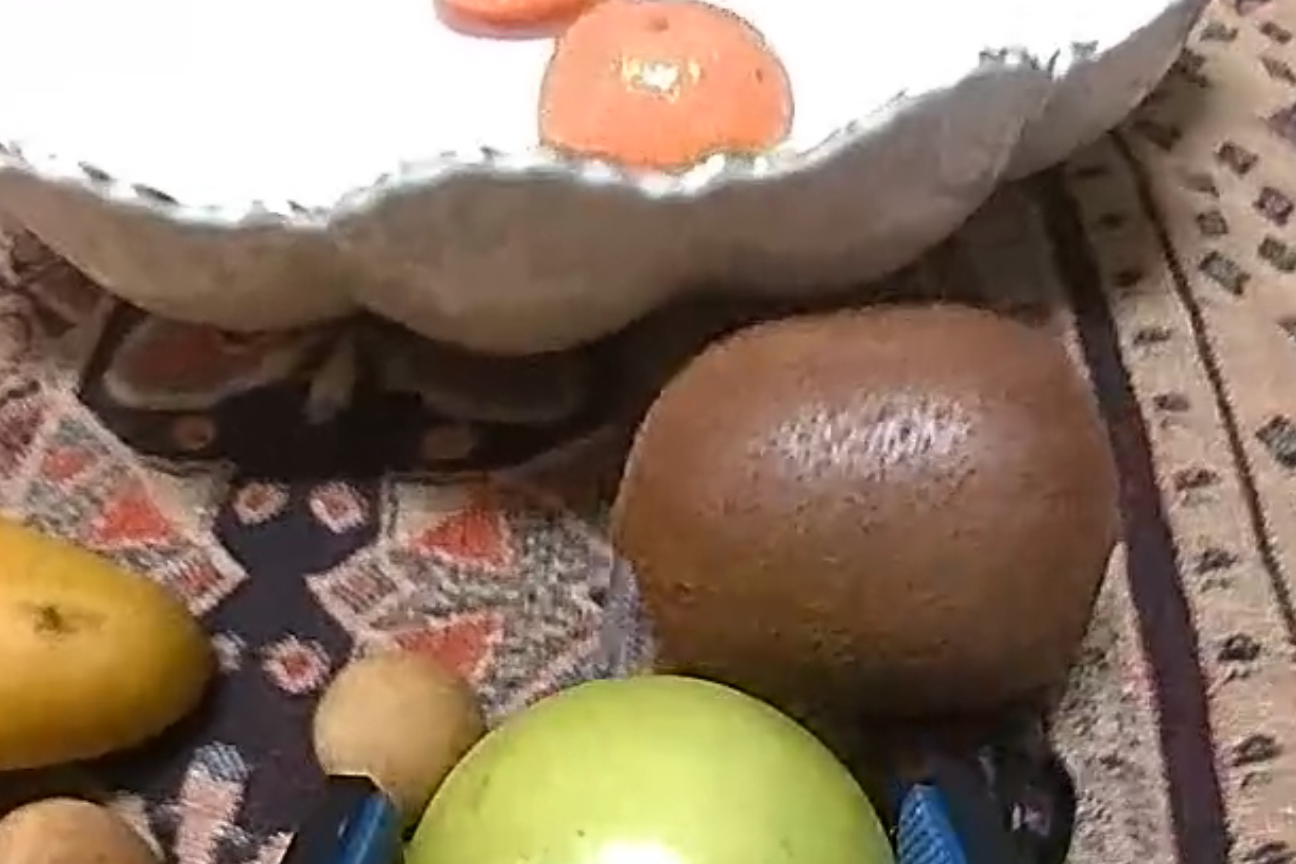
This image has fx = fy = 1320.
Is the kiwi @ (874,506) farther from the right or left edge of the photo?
left

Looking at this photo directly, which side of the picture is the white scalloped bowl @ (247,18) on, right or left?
left

